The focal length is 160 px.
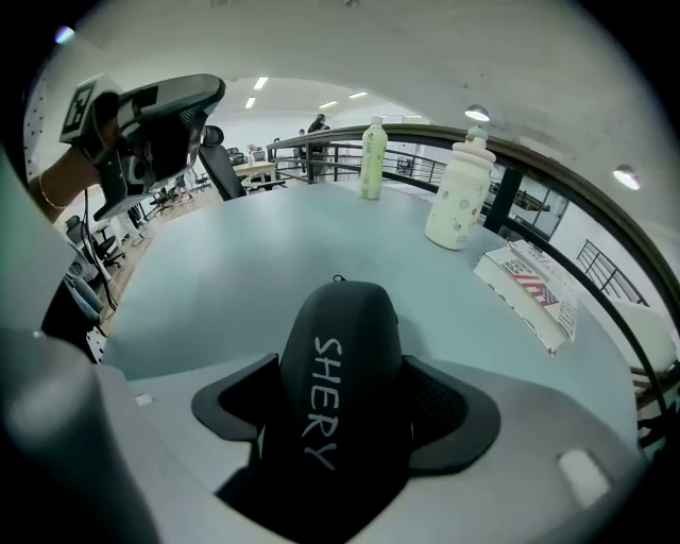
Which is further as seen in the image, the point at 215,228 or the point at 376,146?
the point at 376,146

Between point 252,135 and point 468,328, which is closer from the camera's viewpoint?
point 468,328

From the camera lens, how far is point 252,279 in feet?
0.603

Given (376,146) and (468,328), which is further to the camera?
(376,146)

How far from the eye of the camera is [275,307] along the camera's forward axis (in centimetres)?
15.5

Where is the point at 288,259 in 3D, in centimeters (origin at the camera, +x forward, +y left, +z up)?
(21.4, 7.0, 2.1)

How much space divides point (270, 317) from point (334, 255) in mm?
119

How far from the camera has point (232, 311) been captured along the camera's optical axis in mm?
147

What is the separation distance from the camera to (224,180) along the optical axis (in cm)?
76.4

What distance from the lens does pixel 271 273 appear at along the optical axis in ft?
0.634

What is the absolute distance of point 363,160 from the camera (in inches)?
14.64

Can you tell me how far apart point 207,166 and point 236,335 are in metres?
1.013

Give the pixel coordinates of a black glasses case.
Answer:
(337, 340)

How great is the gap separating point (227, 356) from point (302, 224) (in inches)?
9.83

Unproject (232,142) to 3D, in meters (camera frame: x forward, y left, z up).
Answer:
(4.272, 3.966, 4.896)

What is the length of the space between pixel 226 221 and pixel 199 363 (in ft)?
1.078

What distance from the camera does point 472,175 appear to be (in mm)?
166

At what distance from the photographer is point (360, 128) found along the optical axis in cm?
66.5
